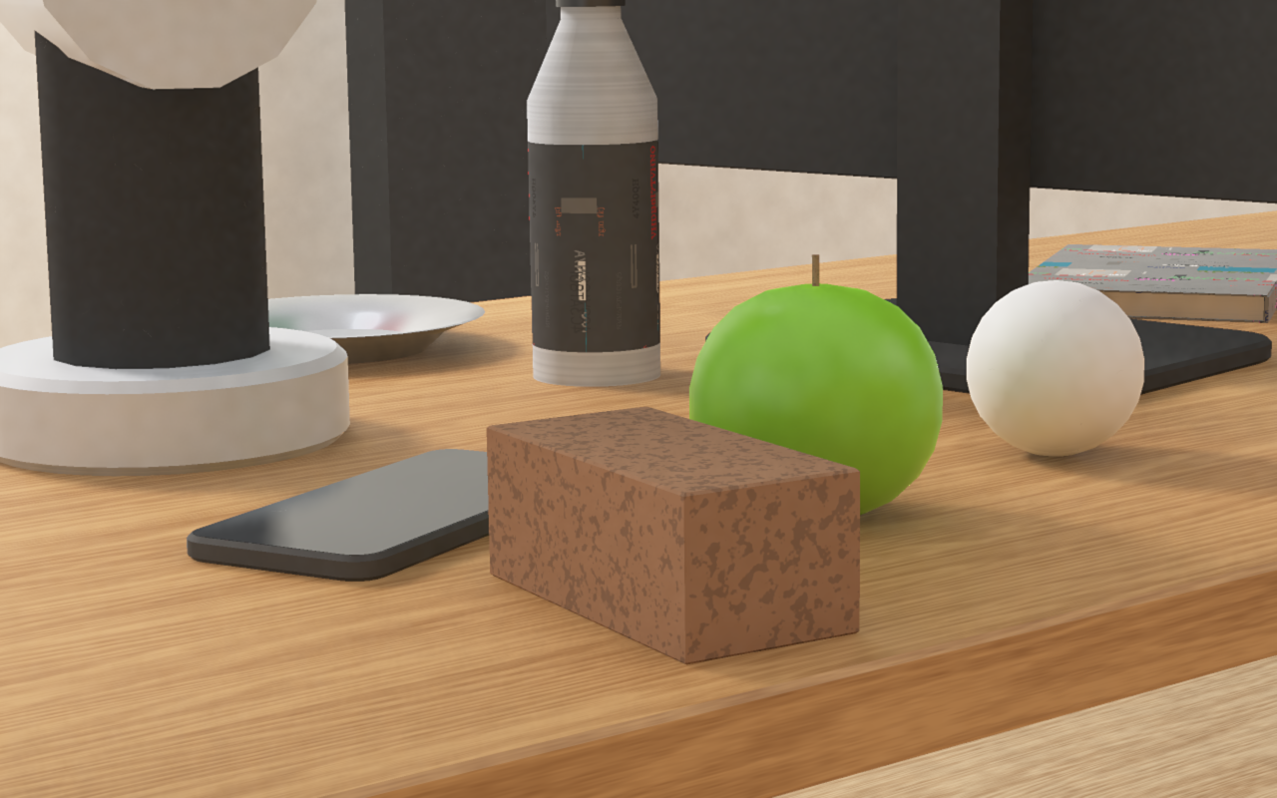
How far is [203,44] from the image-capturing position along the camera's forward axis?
34.39 inches

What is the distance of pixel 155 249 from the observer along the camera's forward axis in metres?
0.897

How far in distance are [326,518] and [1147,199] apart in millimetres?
3963

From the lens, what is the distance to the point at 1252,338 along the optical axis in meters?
1.096

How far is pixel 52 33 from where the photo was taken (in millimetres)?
878

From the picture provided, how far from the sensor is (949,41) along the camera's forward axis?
42.16 inches

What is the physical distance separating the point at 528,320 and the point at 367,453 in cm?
33.7

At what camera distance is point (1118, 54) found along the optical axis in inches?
41.09

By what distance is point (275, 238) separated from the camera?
11.788ft

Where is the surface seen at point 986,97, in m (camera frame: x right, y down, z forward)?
(0.152, -0.132, 1.062)

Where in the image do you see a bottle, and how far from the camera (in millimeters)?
(594, 205), 1040 millimeters

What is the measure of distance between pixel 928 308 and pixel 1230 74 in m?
0.174

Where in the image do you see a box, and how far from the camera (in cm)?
(675, 531), 63.6 cm

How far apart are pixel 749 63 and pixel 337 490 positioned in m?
0.443

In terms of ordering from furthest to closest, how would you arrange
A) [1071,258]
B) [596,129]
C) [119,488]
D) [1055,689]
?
[1071,258]
[596,129]
[119,488]
[1055,689]

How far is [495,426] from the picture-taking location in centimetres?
72.5

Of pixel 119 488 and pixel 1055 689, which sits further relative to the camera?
pixel 119 488

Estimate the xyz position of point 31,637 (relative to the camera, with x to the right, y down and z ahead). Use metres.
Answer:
(-0.168, 0.066, 0.675)

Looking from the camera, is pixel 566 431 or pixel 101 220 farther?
pixel 101 220
